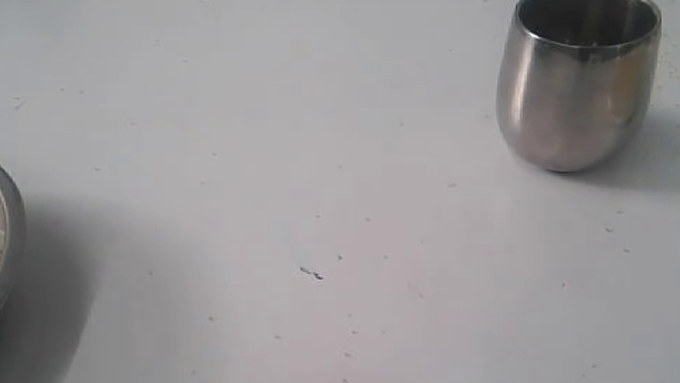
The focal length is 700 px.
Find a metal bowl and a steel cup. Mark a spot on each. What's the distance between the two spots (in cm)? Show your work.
Metal bowl: at (9, 231), depth ≈ 30.4 cm
Steel cup: at (577, 75), depth ≈ 31.4 cm
Offset across the image ≈ 25.9 cm
Depth offset = 31.4 - 30.4 = 1.0 cm
Total distance = √(offset across the image² + depth offset²) = √(25.9² + 1.0²) = 25.9 cm
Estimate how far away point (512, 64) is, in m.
0.34
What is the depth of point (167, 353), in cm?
29.8
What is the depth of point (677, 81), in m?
0.42
